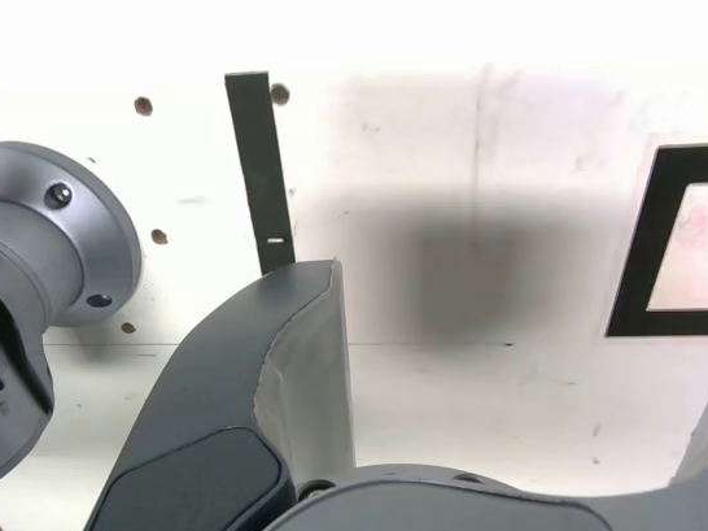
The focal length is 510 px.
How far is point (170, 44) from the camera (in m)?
0.216
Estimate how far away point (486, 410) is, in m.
0.322
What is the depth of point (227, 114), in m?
0.231
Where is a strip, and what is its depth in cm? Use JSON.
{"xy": [259, 169], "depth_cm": 24.4}
